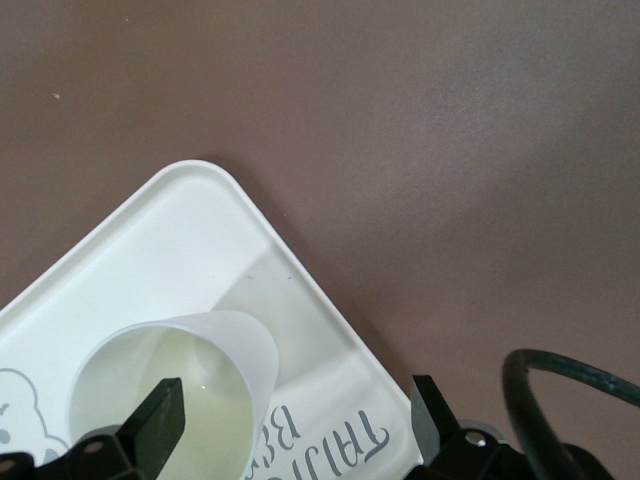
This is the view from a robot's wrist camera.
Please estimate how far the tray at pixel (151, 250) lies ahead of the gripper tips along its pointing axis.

approximately 7.5cm

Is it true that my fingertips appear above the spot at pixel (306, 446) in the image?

yes

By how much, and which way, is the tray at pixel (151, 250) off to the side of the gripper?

9.1cm left

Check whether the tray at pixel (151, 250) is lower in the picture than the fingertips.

no

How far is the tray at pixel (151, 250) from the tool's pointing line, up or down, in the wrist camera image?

4.6cm up

